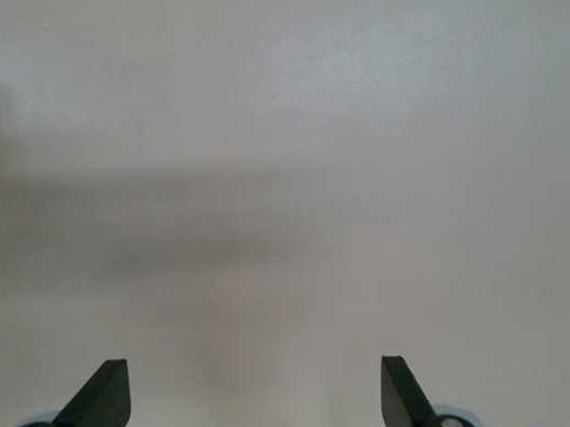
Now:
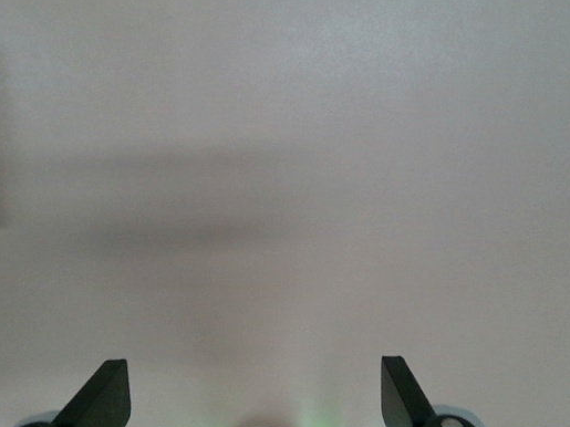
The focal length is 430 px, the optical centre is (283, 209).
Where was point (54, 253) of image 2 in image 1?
[59, 288]
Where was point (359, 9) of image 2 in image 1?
[357, 44]
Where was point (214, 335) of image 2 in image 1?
[218, 370]
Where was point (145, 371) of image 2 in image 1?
[149, 406]
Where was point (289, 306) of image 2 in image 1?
[294, 340]
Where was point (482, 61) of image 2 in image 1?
[482, 92]
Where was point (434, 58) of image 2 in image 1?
[434, 90]
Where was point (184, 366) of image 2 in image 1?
[188, 402]
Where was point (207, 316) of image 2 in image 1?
[211, 351]
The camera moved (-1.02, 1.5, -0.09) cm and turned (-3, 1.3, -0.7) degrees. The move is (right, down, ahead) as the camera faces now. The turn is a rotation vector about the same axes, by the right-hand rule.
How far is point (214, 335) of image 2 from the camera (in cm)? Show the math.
In image 1: (218, 370)
Lens distortion: small
Corrected for the turn = (218, 370) rotated by (3, -1.3, 0.7) degrees = (207, 344)
Disparity in y = 344 - 335 = 9 px, too small to triangulate
Depth ≈ 66.6 cm
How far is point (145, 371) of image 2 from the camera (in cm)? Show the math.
In image 1: (149, 406)
Lens distortion: small
Corrected for the turn = (149, 406) rotated by (3, -1.3, 0.7) degrees = (139, 379)
Disparity in y = 379 - 371 = 8 px, too small to triangulate
Depth ≈ 68.5 cm
